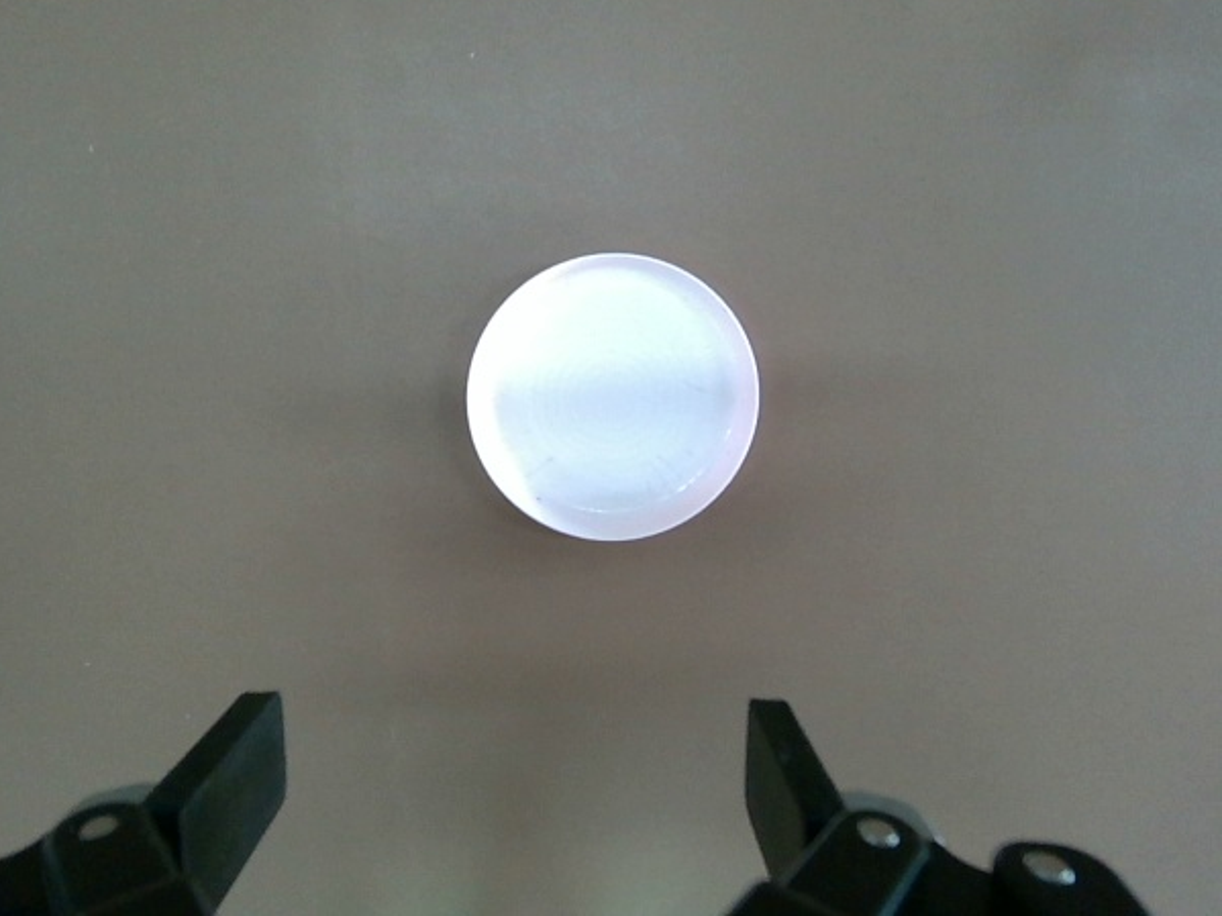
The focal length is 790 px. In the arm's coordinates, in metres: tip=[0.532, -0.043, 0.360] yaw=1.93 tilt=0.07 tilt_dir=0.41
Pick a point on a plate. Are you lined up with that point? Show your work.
Plate: at (613, 396)
Going straight down, the gripper lands at: (550, 416)
Gap right in the image ≈ 0.042 m
Gap up in the image ≈ 0.012 m
Image right, in the arm's axes = (cos(yaw), sin(yaw)) = (cos(1.93), sin(1.93)) = (-0.352, 0.936)
Image up, in the arm's axes = (-sin(yaw), cos(yaw)) = (-0.936, -0.352)
Move = gap right * image right + gap up * image up = 0.042 * (-0.352, 0.936) + 0.012 * (-0.936, -0.352) = (-0.026, 0.035) m
Target = tip + move = (0.532, -0.043) + (-0.026, 0.035) = (0.506, -0.008) m
Length of the move = sqrt((-0.026)^2 + 0.035^2) = 0.044 m
Lined up (within 0.02 m)? 0.044 >= 0.02, so no
